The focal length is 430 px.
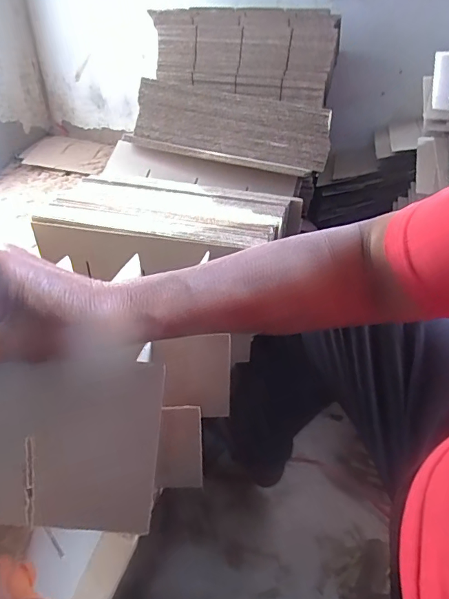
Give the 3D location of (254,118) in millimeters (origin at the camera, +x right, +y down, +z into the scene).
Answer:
(56, -341, 811)

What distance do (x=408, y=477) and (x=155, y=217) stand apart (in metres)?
0.483

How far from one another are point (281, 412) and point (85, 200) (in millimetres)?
475

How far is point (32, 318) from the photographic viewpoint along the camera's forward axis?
0.231m

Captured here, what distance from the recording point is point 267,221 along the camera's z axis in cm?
66.3

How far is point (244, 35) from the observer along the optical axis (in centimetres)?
88.0

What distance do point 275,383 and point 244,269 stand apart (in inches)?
15.30

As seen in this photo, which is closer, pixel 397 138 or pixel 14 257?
pixel 14 257

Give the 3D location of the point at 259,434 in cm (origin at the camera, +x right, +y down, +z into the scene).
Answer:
(6.0, 23.3, 73.5)

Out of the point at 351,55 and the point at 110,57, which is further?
the point at 110,57

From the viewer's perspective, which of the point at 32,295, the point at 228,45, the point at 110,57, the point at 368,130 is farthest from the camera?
the point at 110,57

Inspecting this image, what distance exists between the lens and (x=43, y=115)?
1.185 metres

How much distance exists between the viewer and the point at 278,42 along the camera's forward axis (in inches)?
34.33

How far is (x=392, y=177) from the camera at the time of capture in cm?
91.3

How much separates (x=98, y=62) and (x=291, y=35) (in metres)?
0.543

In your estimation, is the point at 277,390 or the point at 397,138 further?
the point at 397,138

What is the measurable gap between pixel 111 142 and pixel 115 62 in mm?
205

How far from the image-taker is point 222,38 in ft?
2.947

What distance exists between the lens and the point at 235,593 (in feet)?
2.255

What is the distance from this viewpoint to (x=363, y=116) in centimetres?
99.3

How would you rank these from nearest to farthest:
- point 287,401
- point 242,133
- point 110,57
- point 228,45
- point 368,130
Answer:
point 287,401
point 242,133
point 228,45
point 368,130
point 110,57

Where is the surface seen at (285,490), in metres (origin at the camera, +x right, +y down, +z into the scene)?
(0.115, 0.363, 0.811)

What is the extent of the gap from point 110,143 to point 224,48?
0.453m
